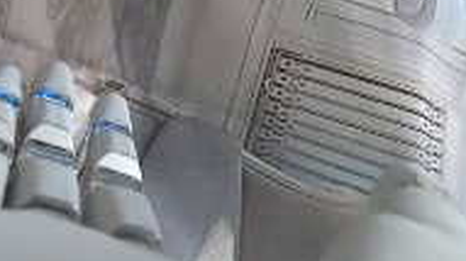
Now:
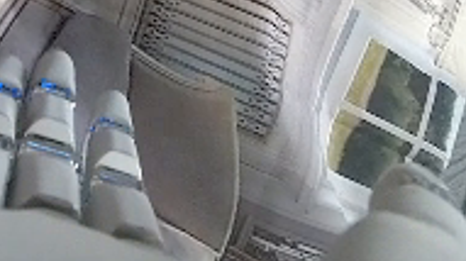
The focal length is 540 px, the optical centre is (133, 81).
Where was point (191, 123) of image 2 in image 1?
[325, 244]
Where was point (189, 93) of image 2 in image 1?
[320, 208]
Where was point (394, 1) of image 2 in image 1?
out of view
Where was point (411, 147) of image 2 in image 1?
out of view
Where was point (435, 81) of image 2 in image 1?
out of view
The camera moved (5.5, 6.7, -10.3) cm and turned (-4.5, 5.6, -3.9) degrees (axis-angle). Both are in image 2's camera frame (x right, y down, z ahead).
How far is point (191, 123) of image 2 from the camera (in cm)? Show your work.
In image 1: (325, 244)
Lens distortion: small, but non-square pixels can throw off triangulation
Depth by eye: about 65.1 cm
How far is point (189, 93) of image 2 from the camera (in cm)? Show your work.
In image 1: (320, 208)
Lens distortion: small, but non-square pixels can throw off triangulation
Depth by eye: about 64.6 cm
